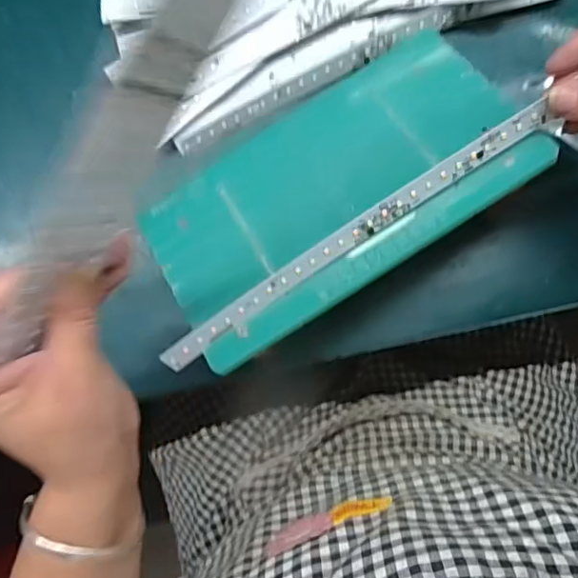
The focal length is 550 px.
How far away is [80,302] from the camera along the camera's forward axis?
10.36 inches

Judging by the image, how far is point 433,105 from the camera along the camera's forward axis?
36.1 centimetres

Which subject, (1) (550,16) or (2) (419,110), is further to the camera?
(1) (550,16)

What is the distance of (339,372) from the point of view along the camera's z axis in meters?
0.497

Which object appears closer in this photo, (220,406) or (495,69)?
(495,69)

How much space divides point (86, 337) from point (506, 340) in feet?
1.319

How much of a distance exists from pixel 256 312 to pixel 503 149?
0.173 metres

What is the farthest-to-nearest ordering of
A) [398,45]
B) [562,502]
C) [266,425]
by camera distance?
[266,425] > [398,45] > [562,502]

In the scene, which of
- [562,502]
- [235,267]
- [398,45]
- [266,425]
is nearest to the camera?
[562,502]

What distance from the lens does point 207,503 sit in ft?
1.619

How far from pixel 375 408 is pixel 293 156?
221mm

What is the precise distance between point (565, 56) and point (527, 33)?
11.9cm

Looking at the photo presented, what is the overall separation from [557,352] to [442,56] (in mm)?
312

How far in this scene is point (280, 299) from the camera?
0.328m

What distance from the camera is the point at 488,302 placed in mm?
388

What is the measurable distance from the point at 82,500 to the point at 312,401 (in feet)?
0.807

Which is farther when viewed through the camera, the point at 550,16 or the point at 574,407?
the point at 574,407

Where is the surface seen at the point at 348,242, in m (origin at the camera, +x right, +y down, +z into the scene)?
(0.035, -0.026, 0.323)

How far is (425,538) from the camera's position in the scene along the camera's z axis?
23.4cm

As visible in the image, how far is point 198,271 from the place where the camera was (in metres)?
0.362

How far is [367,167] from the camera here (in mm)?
357

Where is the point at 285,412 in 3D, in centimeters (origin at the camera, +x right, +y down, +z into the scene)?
(-0.2, 11.2, 48.4)

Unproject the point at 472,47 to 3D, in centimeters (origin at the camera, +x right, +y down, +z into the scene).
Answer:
(13.2, -17.0, 40.4)
